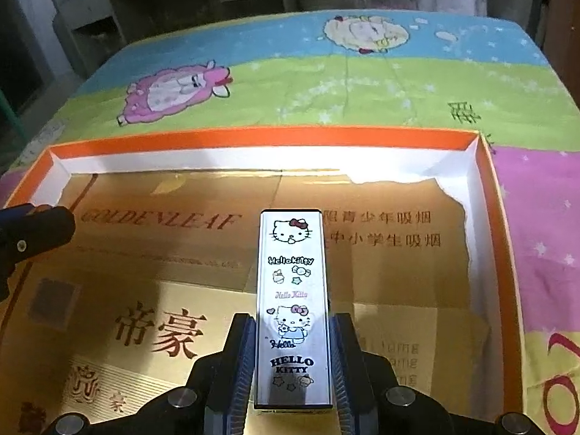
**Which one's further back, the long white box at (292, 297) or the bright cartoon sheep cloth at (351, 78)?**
bright cartoon sheep cloth

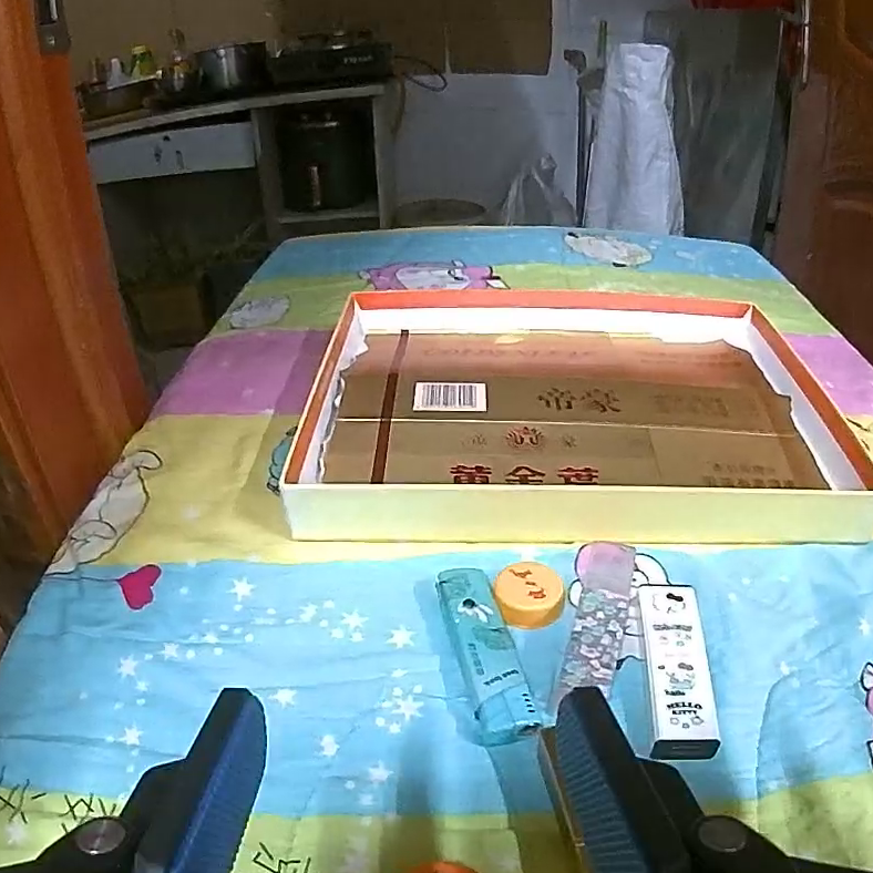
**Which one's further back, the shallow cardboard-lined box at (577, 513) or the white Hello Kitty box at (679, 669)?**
shallow cardboard-lined box

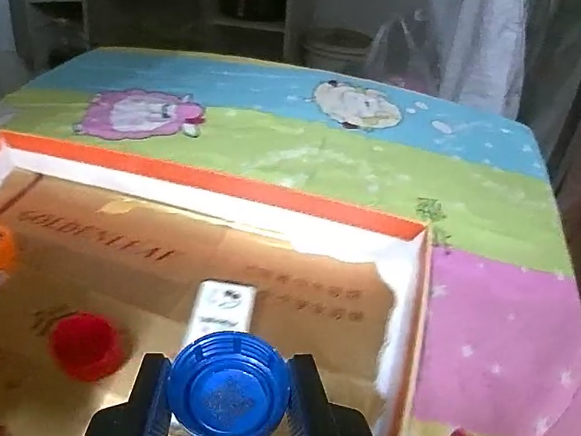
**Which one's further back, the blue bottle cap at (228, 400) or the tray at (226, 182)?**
tray

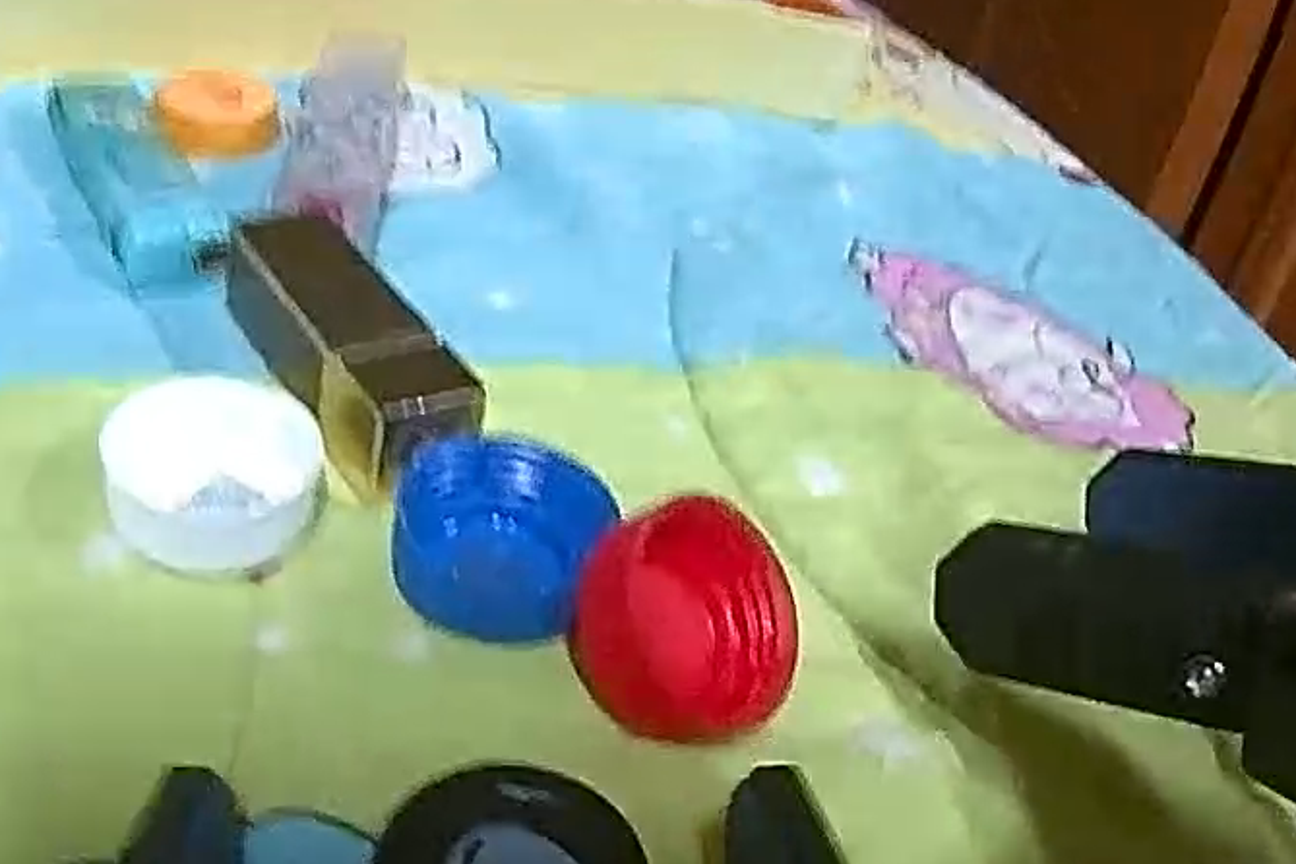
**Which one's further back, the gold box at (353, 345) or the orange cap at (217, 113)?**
orange cap

